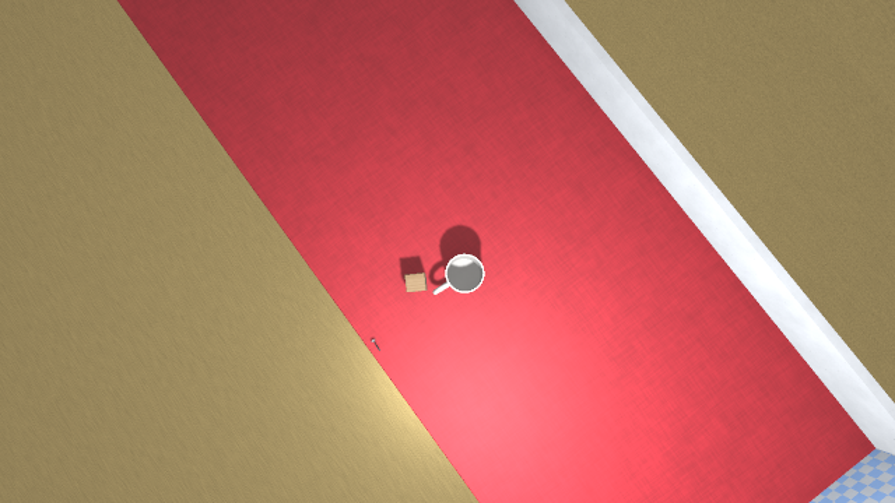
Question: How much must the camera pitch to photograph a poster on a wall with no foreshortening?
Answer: about 85 degrees

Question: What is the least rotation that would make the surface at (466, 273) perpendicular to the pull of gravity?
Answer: about 0 degrees

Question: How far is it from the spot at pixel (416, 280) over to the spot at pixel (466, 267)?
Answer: about 11.9 cm

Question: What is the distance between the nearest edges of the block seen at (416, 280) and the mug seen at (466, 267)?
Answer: about 1.3 cm

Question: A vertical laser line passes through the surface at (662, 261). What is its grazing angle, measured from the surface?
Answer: about 90 degrees

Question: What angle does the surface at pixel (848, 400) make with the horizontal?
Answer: about 89 degrees

